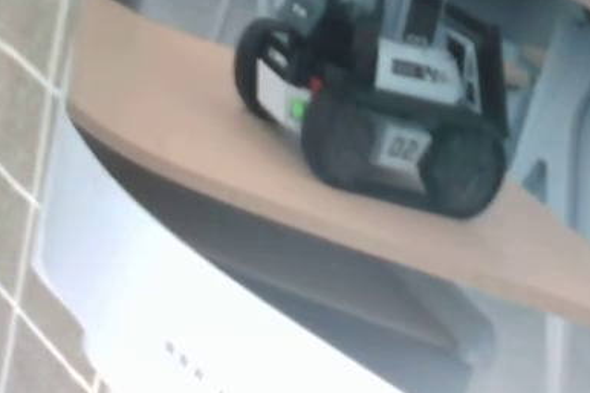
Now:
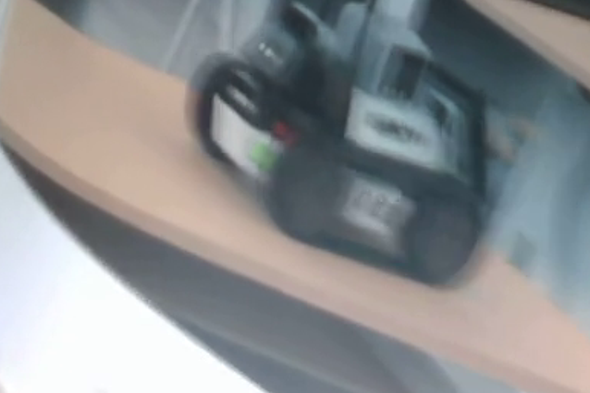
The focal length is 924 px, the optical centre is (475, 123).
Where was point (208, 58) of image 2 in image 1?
[250, 24]
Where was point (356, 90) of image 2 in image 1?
[382, 39]
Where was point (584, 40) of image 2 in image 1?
out of view
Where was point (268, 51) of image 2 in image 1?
[301, 10]
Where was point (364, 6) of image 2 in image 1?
out of view
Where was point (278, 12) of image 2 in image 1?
out of view
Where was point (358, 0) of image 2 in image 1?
out of view
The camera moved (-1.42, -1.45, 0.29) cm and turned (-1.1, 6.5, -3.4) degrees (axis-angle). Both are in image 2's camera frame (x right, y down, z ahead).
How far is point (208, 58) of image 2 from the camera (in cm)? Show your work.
Same point in image 1: (250, 24)
Lens distortion: small
Corrected for the turn = (250, 24) rotated by (1.1, -6.5, 3.4) degrees = (142, -15)
Disparity in y = -15 − 58 = -73 px
Pixels from centre = -15 − 123 = -138 px
Depth = (focal length × move down − pixels from centre × move ahead) / disparity = (924 × (-1.45) − (-138) × 0.29) / (-73) = (-1339.8 − (-40.02)) / (-73) = -1299.78 / (-73) = 17.8 cm
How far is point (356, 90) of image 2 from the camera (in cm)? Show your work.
Same point in image 1: (382, 39)
Lens distortion: small
Corrected for the turn = (382, 39) rotated by (1.1, -6.5, 3.4) degrees = (280, 11)
Disparity in y = 11 − 90 = -79 px
Pixels from centre = 11 − 123 = -112 px
Depth = (focal length × move down − pixels from centre × move ahead) / disparity = (924 × (-1.45) − (-112) × 0.29) / (-79) = (-1339.8 − (-32.48)) / (-79) = -1307.32 / (-79) = 16.5 cm
